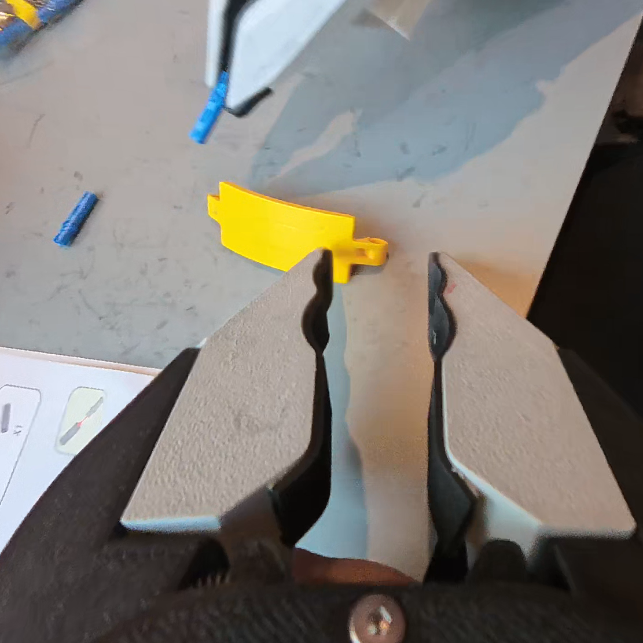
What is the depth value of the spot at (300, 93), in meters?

0.195

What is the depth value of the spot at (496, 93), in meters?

0.170

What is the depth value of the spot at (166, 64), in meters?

0.221

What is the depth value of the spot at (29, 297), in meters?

0.198

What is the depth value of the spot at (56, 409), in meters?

0.177

